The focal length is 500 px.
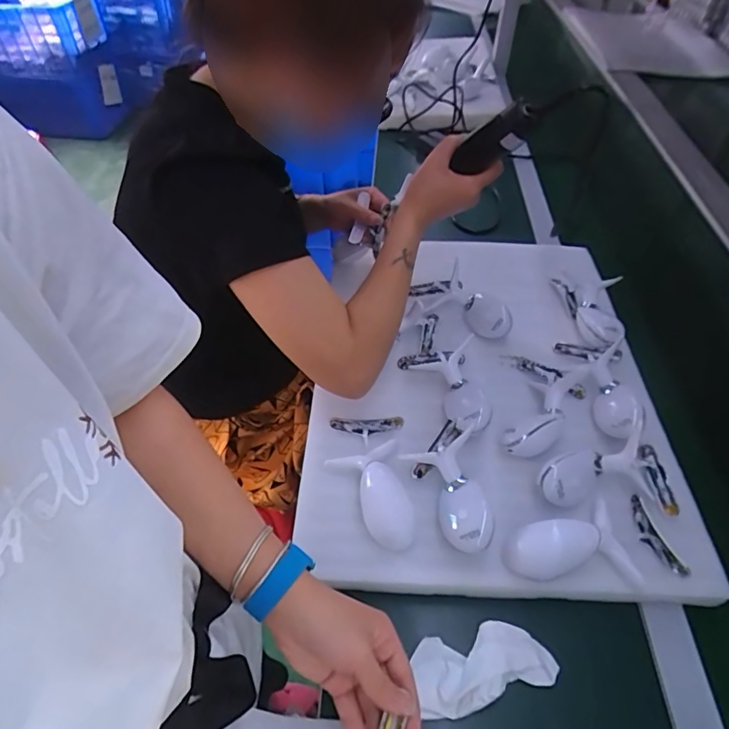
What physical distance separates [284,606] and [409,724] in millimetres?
122

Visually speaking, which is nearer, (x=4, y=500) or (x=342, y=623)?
(x=4, y=500)

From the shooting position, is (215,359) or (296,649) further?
(215,359)

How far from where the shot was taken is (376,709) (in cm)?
36.8

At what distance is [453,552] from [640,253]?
3.806ft

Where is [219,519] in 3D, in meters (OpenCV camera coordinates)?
(-0.105, 0.113, 0.361)

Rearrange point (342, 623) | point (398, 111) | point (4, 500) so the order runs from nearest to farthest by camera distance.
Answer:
1. point (4, 500)
2. point (342, 623)
3. point (398, 111)

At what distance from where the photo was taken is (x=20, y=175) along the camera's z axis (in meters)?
0.194

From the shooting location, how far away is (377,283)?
1.782 ft

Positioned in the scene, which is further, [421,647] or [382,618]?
[421,647]

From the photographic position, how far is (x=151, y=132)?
0.478m

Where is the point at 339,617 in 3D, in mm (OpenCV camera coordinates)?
(-18, 184, 361)

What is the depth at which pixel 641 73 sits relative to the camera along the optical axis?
4.937ft

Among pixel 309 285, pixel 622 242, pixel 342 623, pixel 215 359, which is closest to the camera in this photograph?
pixel 342 623

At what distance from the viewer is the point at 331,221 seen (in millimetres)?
750

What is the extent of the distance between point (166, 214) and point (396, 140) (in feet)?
2.614

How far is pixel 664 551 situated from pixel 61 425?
0.512m

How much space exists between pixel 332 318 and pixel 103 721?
1.263 feet

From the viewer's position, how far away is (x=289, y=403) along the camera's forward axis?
30.33 inches

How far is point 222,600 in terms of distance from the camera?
0.369 metres

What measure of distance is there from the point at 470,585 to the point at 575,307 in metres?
0.421

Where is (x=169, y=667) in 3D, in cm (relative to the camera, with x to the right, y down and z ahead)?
(-8.9, 13.8, 22.7)

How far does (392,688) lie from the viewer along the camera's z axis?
35.8 cm
